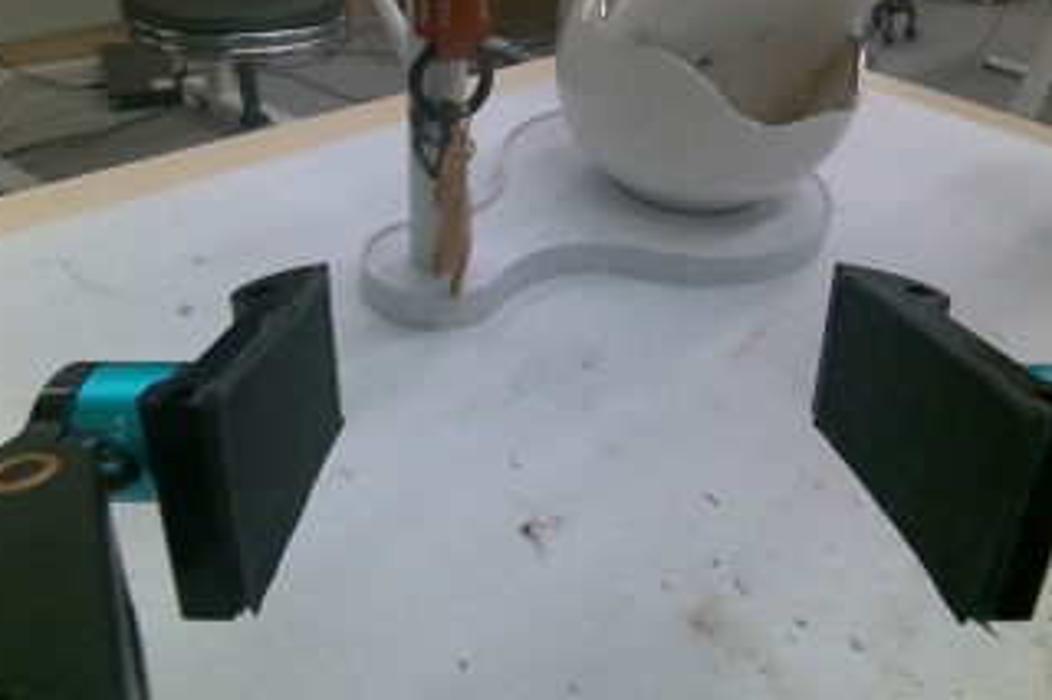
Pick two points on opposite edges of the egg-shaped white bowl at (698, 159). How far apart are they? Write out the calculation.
Real size ≈ 12.3 cm
Edges: (567, 26), (825, 155)
Apparent size = sqrt((825 - 567)^2 + (155 - 26)^2) = 288 px
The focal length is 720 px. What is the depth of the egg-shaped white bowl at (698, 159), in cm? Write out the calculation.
Depth = focal length * real size / apparent size = 720 * 12.3 / 288 = 30.8 cm
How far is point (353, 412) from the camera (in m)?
0.233
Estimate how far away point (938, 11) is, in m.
3.770
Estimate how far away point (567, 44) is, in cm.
31.3
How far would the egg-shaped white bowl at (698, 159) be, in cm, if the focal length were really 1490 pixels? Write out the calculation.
Depth = focal length * real size / apparent size = 1490 * 12.3 / 288 = 63.6 cm
